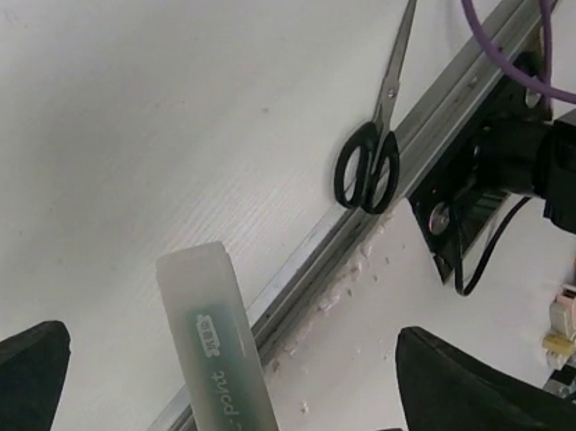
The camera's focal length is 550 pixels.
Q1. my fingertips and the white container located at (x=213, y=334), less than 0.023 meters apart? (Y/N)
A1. Y.

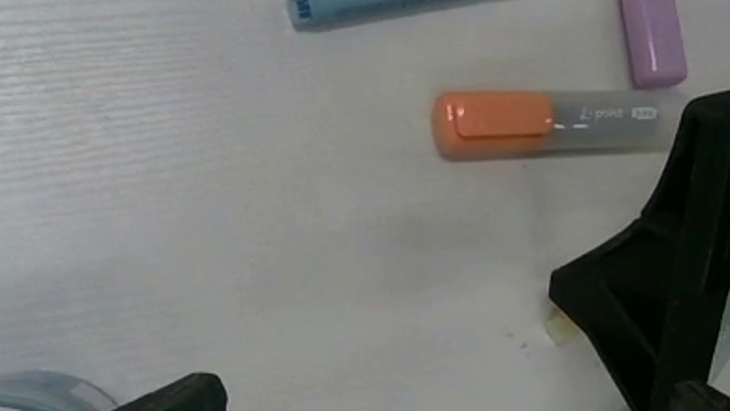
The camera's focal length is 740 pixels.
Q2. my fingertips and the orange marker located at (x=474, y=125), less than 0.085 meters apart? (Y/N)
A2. N.

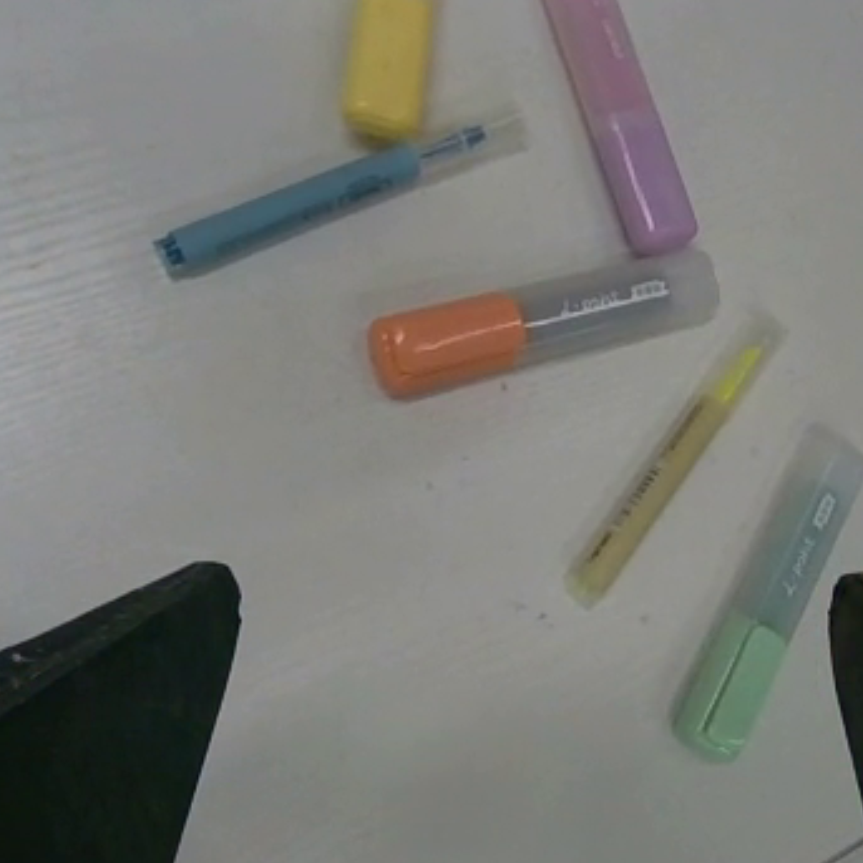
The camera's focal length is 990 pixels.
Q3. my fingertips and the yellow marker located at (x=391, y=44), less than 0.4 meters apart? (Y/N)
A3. Y.

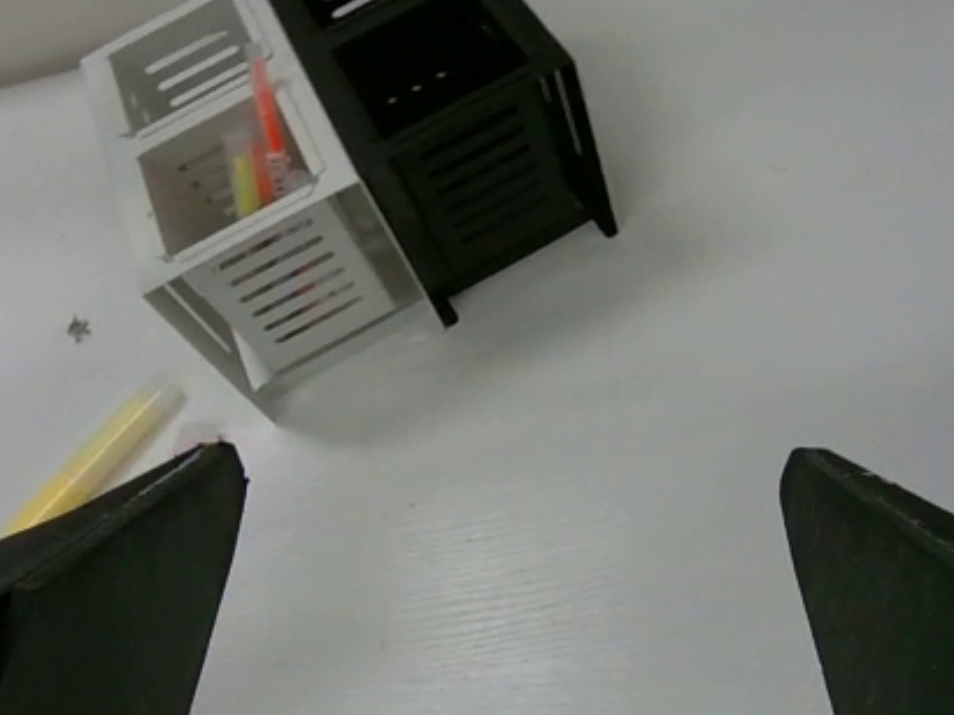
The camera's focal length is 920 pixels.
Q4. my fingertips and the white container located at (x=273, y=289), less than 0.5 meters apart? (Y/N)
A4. Y.

